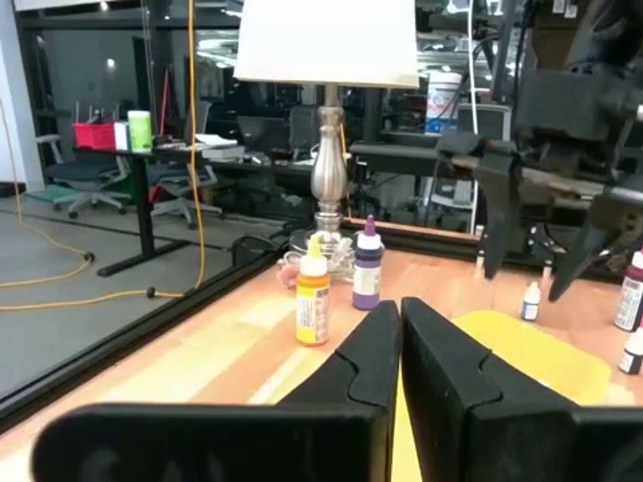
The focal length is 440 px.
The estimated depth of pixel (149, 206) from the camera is 2.413m.
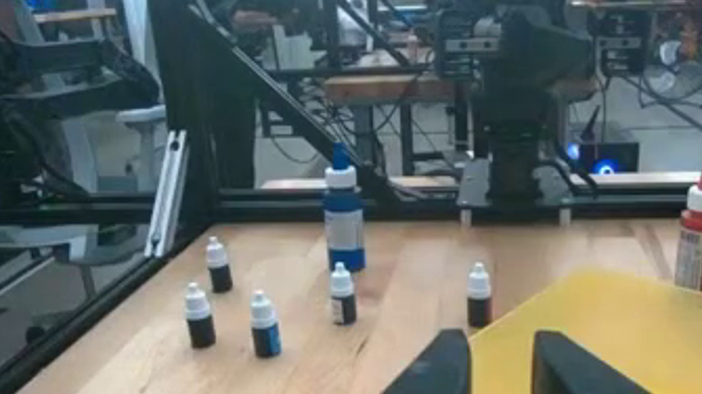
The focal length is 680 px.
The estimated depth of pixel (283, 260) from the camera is 0.687m.
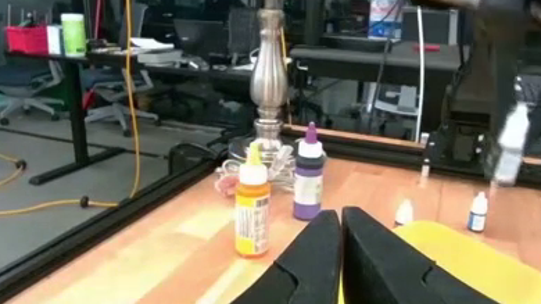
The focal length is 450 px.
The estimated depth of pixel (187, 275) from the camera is 0.438m.
